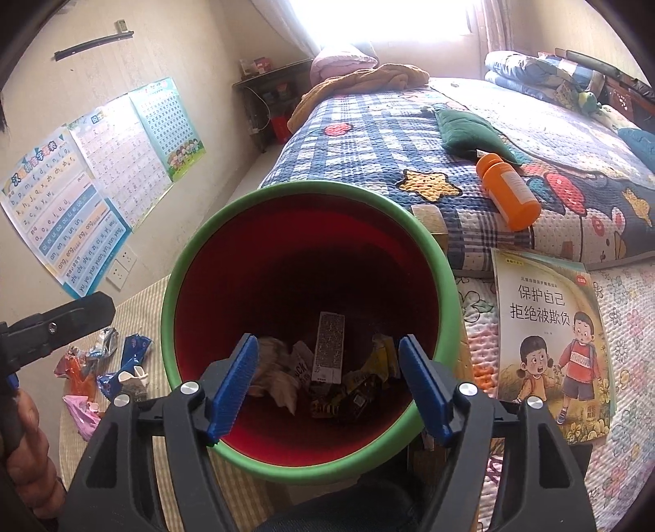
> Would the small carton located at (x=328, y=360) go between two walls 15 mm apart? (Y/N)
N
> Let me check the distance from the small carton located at (x=328, y=360) to the blue wrapper located at (x=131, y=352). A rough figure will do.
about 311 mm
> How far does the orange bottle located at (x=508, y=192) lie from the point of view of this shot? A rough figure will do.
about 257 mm
